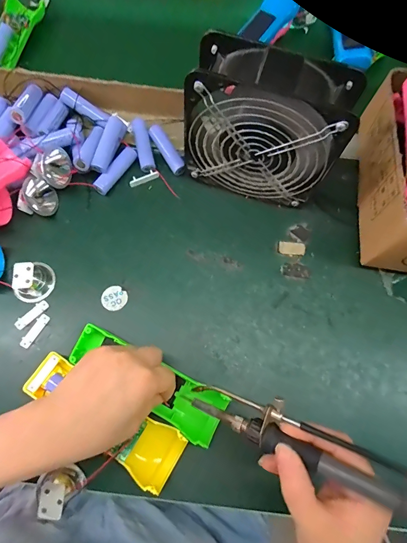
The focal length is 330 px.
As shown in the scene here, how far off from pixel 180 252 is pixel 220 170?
0.333 ft

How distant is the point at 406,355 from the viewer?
0.351 m

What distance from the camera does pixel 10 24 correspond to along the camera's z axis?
0.447m

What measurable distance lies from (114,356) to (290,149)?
23.7 cm

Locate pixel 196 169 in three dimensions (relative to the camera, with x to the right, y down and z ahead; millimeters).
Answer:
(-8, -118, 385)

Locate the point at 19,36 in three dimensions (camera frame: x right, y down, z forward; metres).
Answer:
(-0.251, -0.320, 0.453)

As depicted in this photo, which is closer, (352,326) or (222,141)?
(222,141)

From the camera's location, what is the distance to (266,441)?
23.6 cm

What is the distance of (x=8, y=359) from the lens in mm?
333

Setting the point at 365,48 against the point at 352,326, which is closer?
the point at 352,326

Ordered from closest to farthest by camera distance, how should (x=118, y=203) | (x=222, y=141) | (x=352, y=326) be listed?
(x=222, y=141) < (x=352, y=326) < (x=118, y=203)

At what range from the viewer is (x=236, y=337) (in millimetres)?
348

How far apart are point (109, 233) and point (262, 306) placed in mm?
194

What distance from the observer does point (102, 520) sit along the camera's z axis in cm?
28.1

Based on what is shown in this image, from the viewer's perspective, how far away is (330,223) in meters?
0.394

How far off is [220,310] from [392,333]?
0.615ft

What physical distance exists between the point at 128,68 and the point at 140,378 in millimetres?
550

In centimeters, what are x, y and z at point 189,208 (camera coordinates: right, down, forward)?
(-1.6, -7.5, 39.5)

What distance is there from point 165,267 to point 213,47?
0.700 feet

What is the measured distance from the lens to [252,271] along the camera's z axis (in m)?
0.373

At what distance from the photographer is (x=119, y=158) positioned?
0.397m

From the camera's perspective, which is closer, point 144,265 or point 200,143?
point 200,143

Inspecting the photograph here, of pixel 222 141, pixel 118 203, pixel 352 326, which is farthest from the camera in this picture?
pixel 118 203
